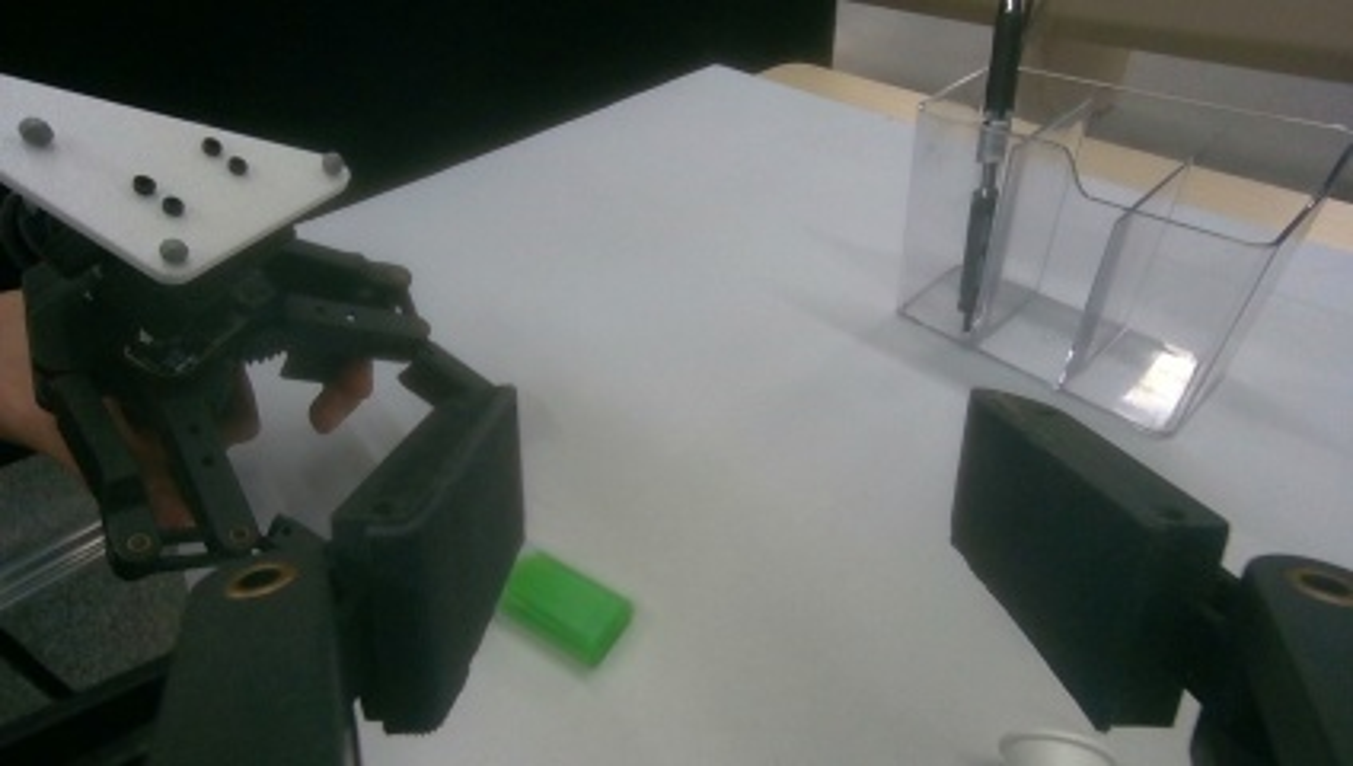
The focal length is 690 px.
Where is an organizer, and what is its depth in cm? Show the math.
Pixel: (1163, 189)
Endpoints: (1089, 401), (1146, 93)
Size in the image = sqrt((1146 - 1089)^2 + (401 - 93)^2) = 313 px
Actual size ≈ 12.0 cm
Distance from the camera = focal length * actual size / size in the image = 690 * 12.0 / 313 = 26.5 cm
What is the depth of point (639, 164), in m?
0.492
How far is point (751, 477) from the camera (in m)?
0.274
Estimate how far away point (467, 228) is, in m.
0.445
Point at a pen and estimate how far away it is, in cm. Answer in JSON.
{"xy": [1006, 36], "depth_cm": 28.3}
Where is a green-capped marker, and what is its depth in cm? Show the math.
Pixel: (569, 611)
Endpoints: (546, 636), (582, 576)
Size in the image = sqrt((582 - 546)^2 + (636 - 576)^2) = 70 px
Actual size ≈ 2.2 cm
Distance from the camera = focal length * actual size / size in the image = 690 * 2.2 / 70 = 21.7 cm
